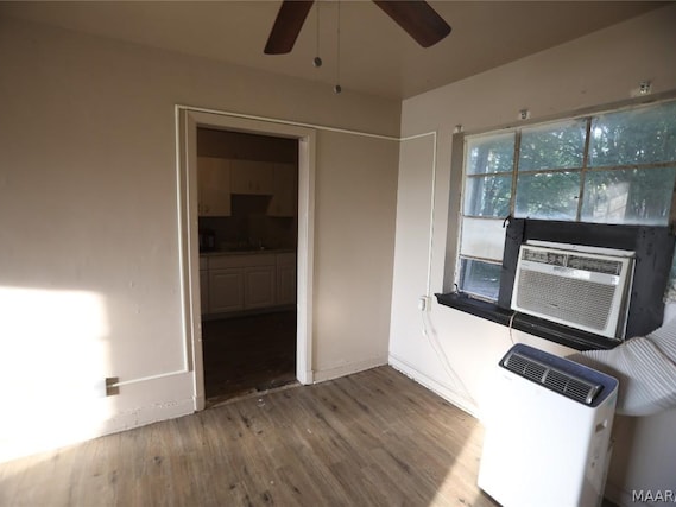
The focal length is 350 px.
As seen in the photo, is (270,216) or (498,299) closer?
(498,299)

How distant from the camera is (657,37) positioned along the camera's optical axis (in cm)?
168

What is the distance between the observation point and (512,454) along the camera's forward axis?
5.62 feet

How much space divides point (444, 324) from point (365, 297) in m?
0.73

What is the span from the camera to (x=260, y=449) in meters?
2.15

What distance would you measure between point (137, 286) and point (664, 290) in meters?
2.92

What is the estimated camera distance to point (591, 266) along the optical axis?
1.92 metres

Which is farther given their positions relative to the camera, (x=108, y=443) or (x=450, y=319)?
(x=450, y=319)

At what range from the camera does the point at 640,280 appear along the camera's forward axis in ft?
5.82

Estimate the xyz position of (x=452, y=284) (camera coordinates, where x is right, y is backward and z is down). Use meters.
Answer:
(0.91, -2.81, 0.25)

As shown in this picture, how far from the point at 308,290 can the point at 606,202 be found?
2016 millimetres

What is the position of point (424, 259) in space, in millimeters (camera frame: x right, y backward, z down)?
(726, -2938, 50)

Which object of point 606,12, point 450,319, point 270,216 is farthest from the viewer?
point 270,216

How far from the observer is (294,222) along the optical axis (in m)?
5.05

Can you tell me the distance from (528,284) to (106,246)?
8.62 feet

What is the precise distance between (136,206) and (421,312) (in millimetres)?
2295

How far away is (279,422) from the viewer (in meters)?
2.43

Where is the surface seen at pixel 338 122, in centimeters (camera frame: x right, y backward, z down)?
(0, -281, -105)

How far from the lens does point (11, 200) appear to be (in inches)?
74.1

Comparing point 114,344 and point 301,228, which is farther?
point 301,228

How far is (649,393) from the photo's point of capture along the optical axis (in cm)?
145

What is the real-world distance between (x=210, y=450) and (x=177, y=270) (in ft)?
3.81

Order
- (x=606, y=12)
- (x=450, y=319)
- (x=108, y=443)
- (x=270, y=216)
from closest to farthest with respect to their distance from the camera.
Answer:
(x=606, y=12)
(x=108, y=443)
(x=450, y=319)
(x=270, y=216)
